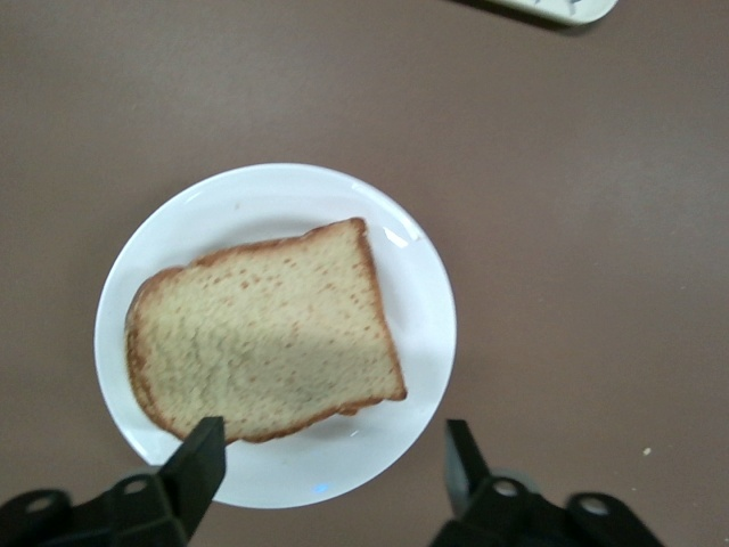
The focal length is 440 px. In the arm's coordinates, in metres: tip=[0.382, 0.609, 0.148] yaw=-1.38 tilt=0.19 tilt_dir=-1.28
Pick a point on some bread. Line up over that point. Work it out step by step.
Bread: at (262, 342)
Where the gripper would land: (315, 362)
Offset right in the image ~ -0.030 m
Offset up in the image ~ 0.013 m
Image right, in the arm's axes = (cos(yaw), sin(yaw)) = (cos(-1.38), sin(-1.38)) = (0.190, -0.982)
Image up, in the arm's axes = (-sin(yaw), cos(yaw)) = (0.982, 0.190)
Move = offset right * image right + offset up * image up = -0.030 * (0.190, -0.982) + 0.013 * (0.982, 0.190) = (0.007, 0.032) m
Goal = tip + move = (0.382, 0.609) + (0.007, 0.032) = (0.389, 0.641) m
Distance to move = sqrt(0.007**2 + 0.032**2) = 0.033 m
Lined up before moving (within 0.02 m)? 0.033 >= 0.02, so no
